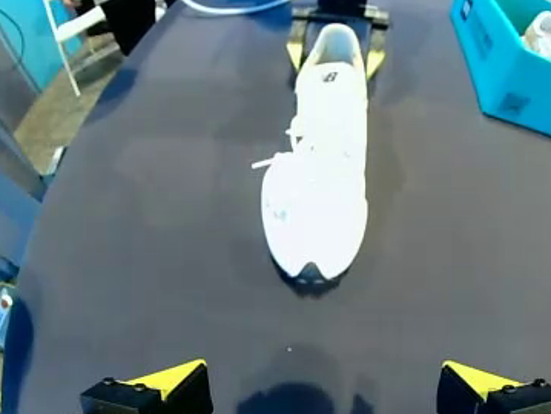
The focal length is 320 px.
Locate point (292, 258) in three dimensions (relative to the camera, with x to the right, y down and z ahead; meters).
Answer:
(0.014, 0.044, 0.275)

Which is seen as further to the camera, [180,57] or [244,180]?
[180,57]

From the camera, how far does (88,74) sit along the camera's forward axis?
1883 mm

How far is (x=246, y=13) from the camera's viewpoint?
0.586m

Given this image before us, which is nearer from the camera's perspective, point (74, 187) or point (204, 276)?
point (204, 276)

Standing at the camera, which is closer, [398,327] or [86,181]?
[398,327]

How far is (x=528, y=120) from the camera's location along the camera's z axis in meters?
0.383

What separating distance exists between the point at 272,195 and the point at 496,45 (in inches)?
16.33

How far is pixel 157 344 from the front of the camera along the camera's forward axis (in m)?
0.298

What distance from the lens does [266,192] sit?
296 mm

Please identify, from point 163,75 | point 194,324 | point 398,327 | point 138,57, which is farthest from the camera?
point 138,57

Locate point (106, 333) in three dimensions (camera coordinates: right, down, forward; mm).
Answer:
(-194, 131, 306)

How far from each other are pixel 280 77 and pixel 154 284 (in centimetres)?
33.8

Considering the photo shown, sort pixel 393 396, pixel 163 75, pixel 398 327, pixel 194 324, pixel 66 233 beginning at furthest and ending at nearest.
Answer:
1. pixel 163 75
2. pixel 66 233
3. pixel 194 324
4. pixel 398 327
5. pixel 393 396

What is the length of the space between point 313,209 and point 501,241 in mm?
240

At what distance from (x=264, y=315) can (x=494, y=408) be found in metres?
0.261

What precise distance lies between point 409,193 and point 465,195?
0.251 ft

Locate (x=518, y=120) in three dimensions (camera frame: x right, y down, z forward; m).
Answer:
(0.372, -0.154, 0.394)

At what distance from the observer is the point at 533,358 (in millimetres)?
244

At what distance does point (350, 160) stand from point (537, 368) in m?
0.314

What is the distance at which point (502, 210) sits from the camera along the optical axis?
33.3 centimetres

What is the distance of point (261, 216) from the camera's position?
0.354 metres

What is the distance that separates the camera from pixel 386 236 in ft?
1.084
